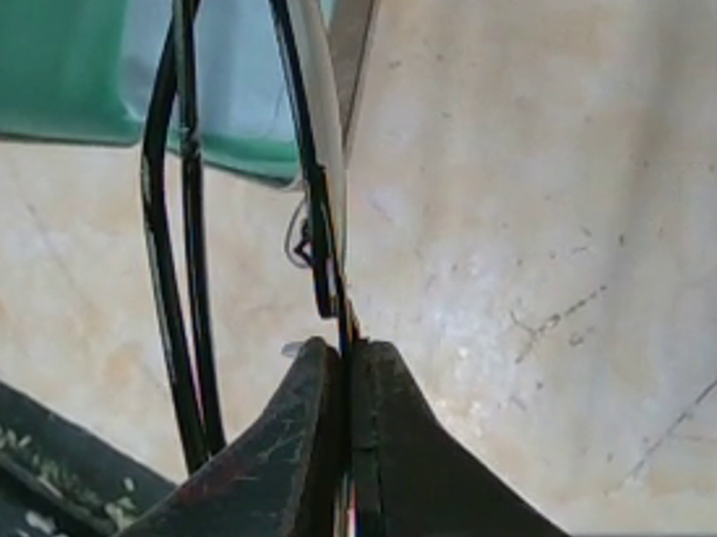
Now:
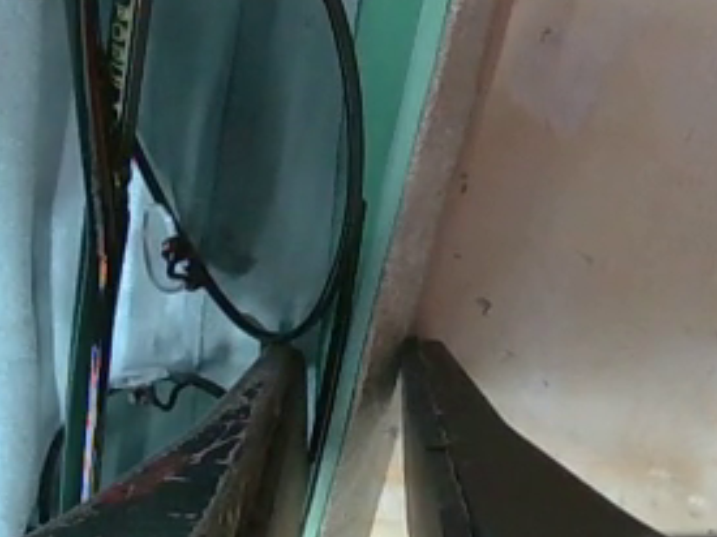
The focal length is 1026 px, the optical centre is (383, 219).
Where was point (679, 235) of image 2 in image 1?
out of view
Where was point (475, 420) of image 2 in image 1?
on the gripper
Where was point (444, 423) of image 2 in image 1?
on the gripper
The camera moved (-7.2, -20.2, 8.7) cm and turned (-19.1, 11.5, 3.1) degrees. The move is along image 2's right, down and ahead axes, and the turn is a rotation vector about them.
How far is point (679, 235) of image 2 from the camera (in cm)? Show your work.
In image 1: out of view, so can't triangulate
Estimated depth: about 13.0 cm
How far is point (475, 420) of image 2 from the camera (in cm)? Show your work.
In image 1: it moves with the camera, so can't triangulate
Estimated depth: about 10.9 cm
